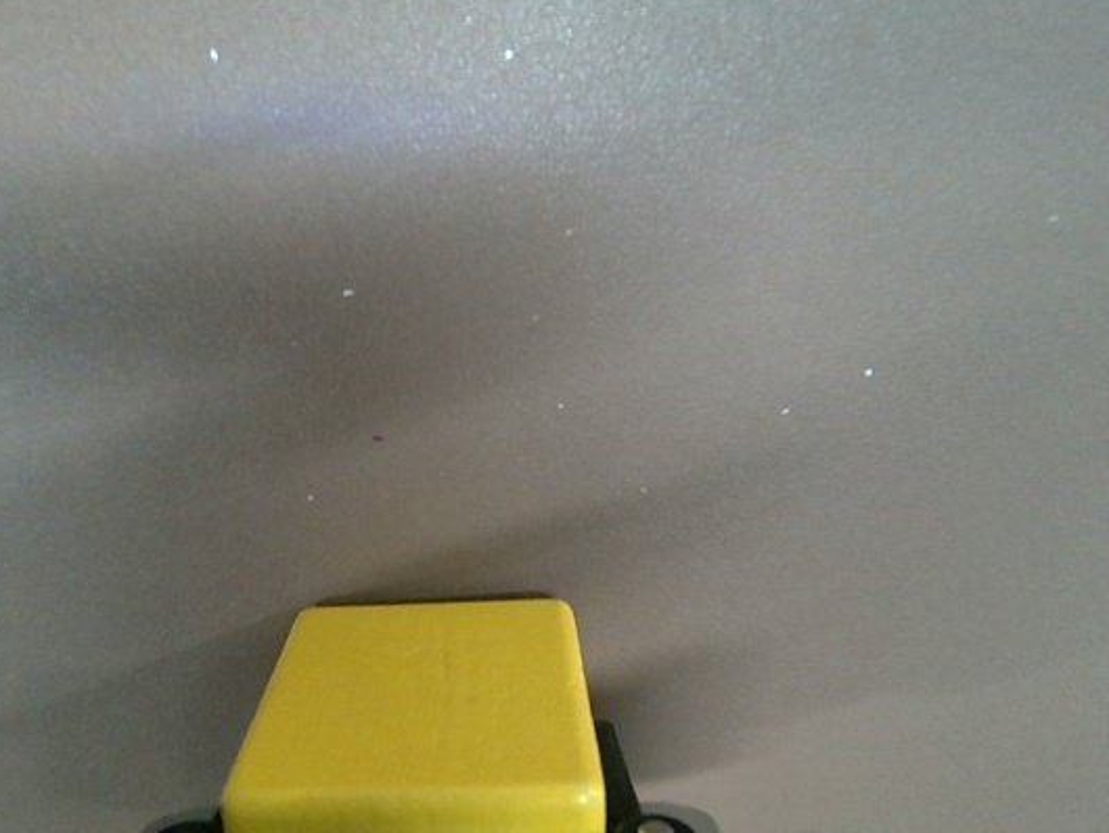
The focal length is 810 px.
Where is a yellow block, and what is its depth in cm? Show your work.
Location: (413, 804)
Edge pixels: (229, 783), (601, 783)
Size in the image = 601 - 229 = 372 px
Real size ~ 5.1 cm
Distance = focal length * real size / size in the image = 810 * 5.1 / 372 = 11.1 cm
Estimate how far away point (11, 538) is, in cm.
14.0
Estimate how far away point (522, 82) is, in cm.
12.2
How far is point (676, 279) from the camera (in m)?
0.135
